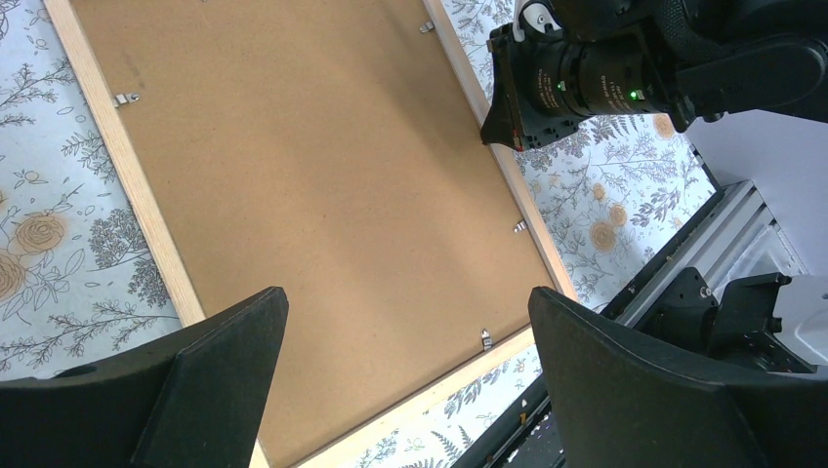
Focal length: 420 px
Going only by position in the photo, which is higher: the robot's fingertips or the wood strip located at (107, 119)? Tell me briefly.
The wood strip located at (107, 119) is higher in the photo.
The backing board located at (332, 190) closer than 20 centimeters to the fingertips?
No
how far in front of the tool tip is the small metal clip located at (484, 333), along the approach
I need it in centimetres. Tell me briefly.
Something like 11.3 centimeters.
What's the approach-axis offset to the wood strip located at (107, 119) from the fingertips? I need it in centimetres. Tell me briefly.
20.4 centimeters from the fingertips.
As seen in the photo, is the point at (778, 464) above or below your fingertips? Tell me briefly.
The point at (778, 464) appears below the fingertips in the photo.
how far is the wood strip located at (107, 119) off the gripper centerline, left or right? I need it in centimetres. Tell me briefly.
From here, 24.4 centimeters left.
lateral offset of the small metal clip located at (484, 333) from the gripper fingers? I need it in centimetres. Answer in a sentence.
It's 7.0 centimeters right.
